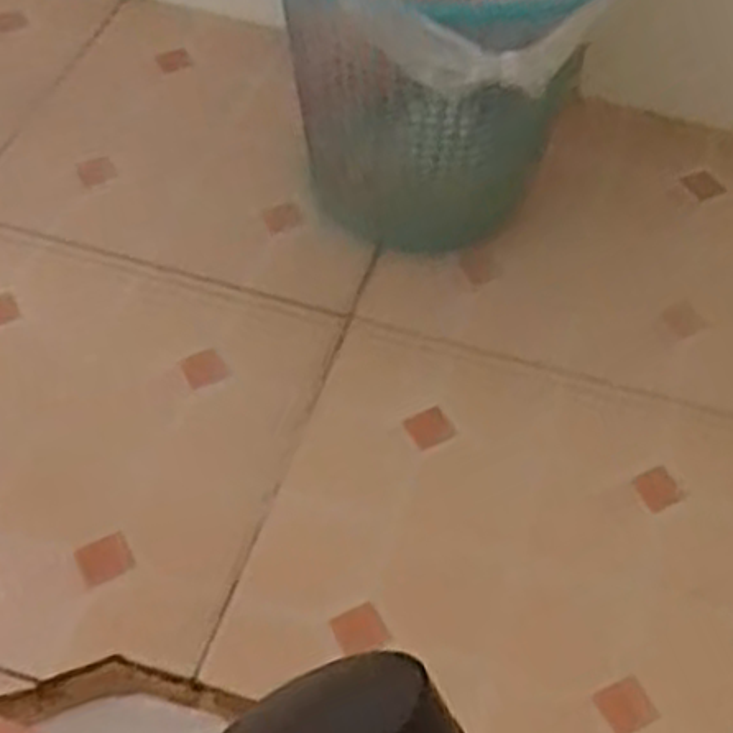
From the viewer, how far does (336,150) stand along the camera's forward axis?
770 mm

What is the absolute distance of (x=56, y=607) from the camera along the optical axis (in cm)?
63.1

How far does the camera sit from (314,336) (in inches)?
29.85

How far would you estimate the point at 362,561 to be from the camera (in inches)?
26.16

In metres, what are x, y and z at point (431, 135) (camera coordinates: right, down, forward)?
(0.042, -0.149, 0.726)

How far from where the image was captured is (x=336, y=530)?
67.8 centimetres

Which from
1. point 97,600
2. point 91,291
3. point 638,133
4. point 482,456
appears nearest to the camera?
point 97,600

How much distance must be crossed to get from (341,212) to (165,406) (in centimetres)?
20.3

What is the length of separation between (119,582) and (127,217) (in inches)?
11.63

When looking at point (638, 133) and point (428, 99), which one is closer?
point (428, 99)

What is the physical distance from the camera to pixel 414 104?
705 millimetres

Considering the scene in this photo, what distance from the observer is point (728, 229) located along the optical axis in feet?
2.78

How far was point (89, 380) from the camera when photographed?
0.74 m

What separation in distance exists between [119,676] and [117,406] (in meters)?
0.18

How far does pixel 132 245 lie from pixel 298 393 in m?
0.18

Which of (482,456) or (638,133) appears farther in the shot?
(638,133)

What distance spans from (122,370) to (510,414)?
252mm

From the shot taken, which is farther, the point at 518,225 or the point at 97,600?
the point at 518,225

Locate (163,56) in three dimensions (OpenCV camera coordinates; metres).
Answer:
(-0.171, -0.261, 0.954)

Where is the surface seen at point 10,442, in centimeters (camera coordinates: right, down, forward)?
(-21.9, 4.7, 71.1)

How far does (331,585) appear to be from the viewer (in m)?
0.65

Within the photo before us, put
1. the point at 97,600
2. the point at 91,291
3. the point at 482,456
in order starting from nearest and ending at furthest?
the point at 97,600
the point at 482,456
the point at 91,291

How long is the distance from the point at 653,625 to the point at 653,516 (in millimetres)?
76
